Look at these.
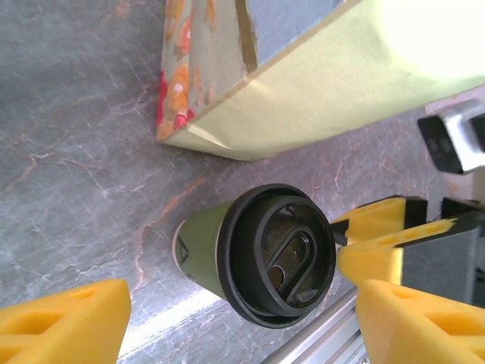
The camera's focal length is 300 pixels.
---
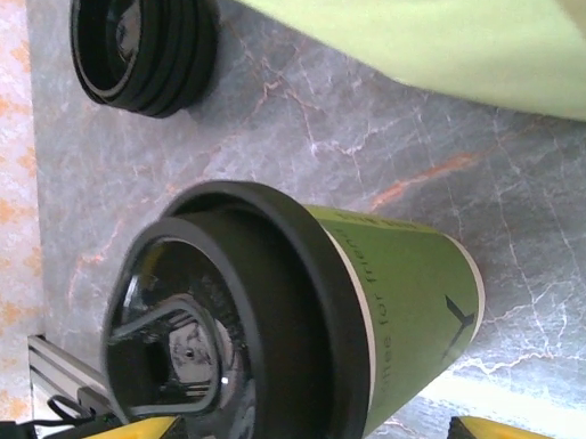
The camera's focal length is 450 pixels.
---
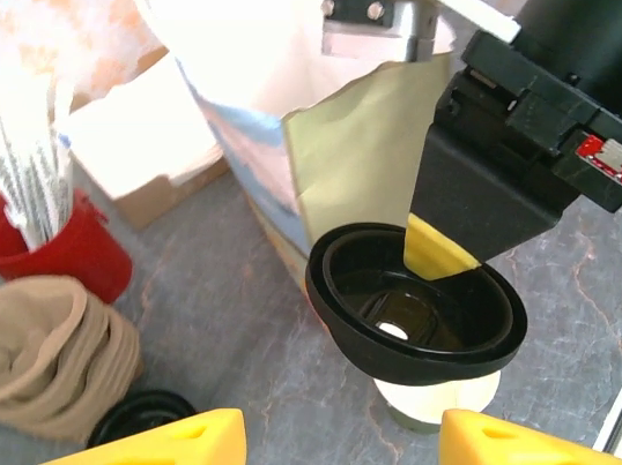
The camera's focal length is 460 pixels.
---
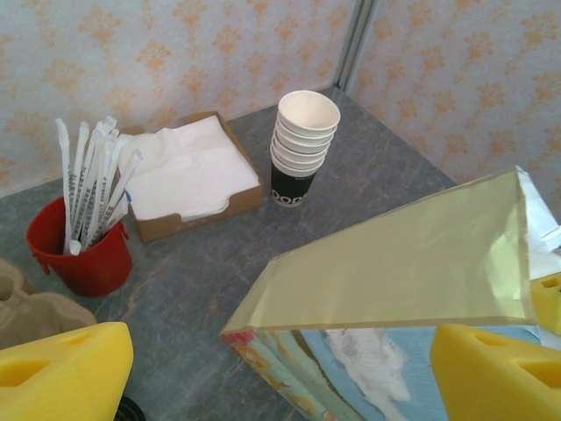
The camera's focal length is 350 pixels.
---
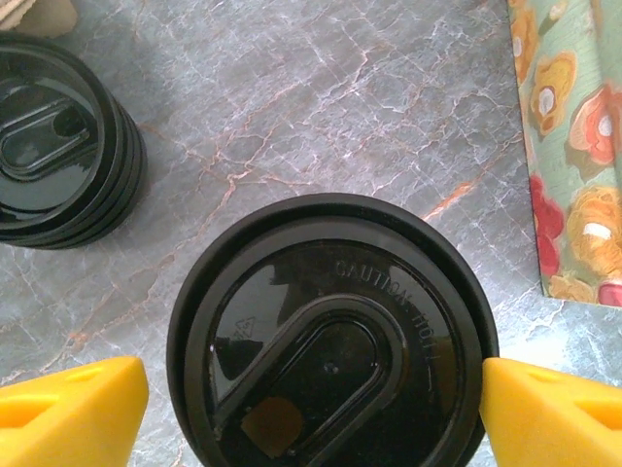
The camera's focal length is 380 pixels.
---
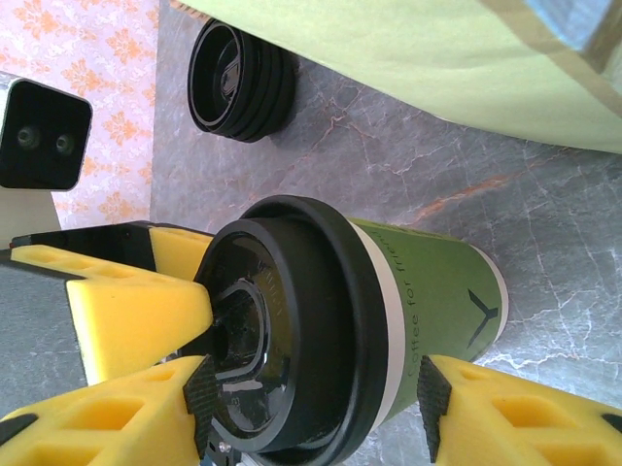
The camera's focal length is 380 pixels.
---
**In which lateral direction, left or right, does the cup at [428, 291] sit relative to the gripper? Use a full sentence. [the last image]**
Measured against the claw, the cup at [428, 291] lies right.

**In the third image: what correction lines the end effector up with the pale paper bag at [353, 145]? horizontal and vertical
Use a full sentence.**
The sideways and vertical offset from the gripper's axis to the pale paper bag at [353, 145] is 0.6 cm to the right and 1.8 cm up.

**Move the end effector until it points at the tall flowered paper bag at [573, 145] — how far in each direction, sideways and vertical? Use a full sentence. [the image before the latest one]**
Pointing the fingers straight at the tall flowered paper bag at [573, 145] calls for a shift of 12.2 cm to the right and 3.2 cm up.

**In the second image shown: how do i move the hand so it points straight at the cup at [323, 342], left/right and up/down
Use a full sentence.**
Depth aside, aligning with the cup at [323, 342] needs a move of 0.1 cm to the right and 1.6 cm up.

